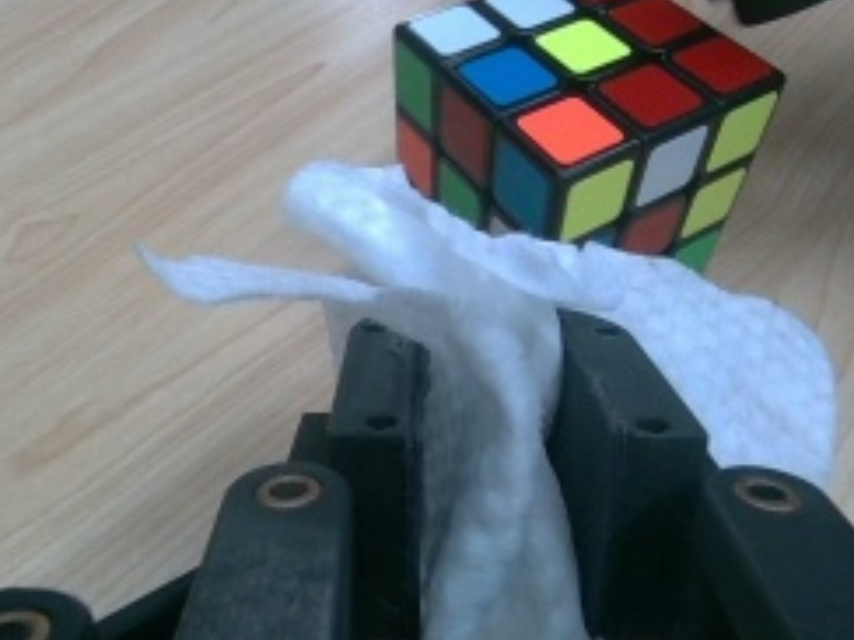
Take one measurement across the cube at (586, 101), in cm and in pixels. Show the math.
Actual size ~ 7.5 cm
Opposite edges: (394, 66), (762, 134)
Apparent size = sqrt((762 - 394)**2 + (134 - 66)**2) = 374 px
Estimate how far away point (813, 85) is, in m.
0.235
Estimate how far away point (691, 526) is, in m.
0.070
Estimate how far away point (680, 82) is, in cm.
14.1
